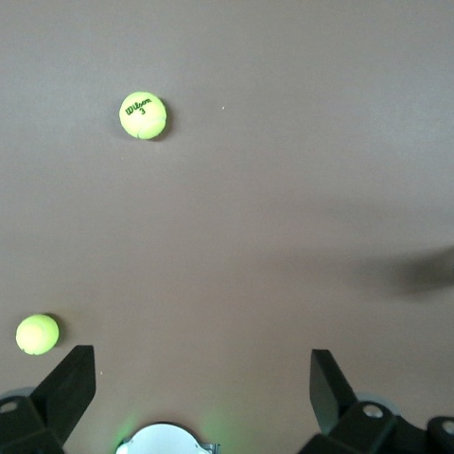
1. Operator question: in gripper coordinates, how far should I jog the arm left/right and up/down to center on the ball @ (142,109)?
Left: 0.111 meters / up: 0.205 meters.
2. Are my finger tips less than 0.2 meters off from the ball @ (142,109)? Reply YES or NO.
NO.
